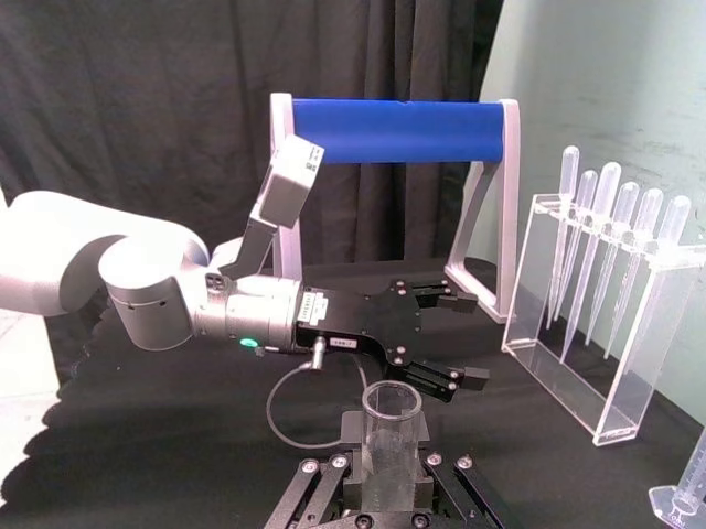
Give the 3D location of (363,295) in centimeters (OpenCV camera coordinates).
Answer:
(0.5, 2.0, 35.5)

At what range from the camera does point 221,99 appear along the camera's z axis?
1.045 meters

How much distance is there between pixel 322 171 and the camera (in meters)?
1.040

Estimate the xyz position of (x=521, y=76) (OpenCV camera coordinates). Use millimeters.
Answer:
(410, -488, 1078)

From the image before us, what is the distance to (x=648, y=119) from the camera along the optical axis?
2.429 ft

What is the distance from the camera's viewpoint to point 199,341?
0.521m

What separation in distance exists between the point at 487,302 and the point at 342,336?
13.08 inches

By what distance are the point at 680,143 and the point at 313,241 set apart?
78.8cm

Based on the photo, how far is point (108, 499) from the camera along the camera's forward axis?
12.84 inches

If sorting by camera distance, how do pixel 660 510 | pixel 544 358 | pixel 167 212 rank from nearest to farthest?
pixel 660 510 → pixel 544 358 → pixel 167 212

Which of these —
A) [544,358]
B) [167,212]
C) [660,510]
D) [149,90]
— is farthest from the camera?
[167,212]

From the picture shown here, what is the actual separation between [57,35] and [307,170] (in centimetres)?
110.3

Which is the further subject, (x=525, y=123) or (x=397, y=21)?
(x=525, y=123)

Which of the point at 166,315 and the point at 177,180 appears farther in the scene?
the point at 177,180

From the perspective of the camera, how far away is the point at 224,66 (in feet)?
3.345

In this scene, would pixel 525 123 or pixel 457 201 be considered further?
pixel 525 123

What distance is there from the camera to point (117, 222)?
36.4 centimetres

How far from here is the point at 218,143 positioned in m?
1.083

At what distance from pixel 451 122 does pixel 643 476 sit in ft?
1.301

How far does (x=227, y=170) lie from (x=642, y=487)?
103.8 cm

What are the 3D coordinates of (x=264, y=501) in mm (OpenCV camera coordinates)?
(-71, 175, 328)

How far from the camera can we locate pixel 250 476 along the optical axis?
348mm

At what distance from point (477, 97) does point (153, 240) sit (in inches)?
35.64
